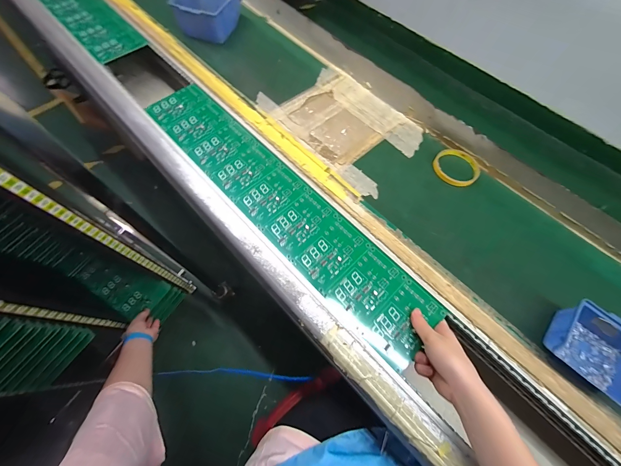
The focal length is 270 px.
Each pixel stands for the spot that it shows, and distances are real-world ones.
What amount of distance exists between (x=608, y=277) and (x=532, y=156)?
57.02 inches

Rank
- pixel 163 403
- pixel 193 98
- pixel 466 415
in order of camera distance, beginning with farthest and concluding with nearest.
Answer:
pixel 163 403 > pixel 193 98 > pixel 466 415

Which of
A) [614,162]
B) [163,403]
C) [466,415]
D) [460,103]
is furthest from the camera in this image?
[460,103]

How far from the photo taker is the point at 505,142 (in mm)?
1682

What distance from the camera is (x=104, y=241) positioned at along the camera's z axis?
1.703 ft

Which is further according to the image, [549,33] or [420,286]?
[549,33]

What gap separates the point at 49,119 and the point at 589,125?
9.423ft

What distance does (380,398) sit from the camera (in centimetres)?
35.4

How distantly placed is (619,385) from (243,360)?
1023 mm

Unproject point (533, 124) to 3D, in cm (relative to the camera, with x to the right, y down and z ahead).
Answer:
(128.6, -62.6, 155.8)

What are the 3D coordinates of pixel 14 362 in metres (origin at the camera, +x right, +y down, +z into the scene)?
(-0.510, 0.223, 0.466)

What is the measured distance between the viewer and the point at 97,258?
2.475ft

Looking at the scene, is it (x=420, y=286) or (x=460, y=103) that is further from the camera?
(x=460, y=103)

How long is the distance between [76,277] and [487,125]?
2226 mm

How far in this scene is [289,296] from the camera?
411 mm

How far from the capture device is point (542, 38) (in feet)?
4.721

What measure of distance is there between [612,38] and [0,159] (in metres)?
2.289

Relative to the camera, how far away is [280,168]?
0.522 meters

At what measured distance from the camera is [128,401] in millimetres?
380

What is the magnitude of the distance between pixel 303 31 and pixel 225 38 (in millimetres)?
193

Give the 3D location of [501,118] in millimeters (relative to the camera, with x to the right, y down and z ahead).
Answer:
(1180, -709, 1670)

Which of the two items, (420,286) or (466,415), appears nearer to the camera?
(466,415)

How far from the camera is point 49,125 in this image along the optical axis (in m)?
1.540
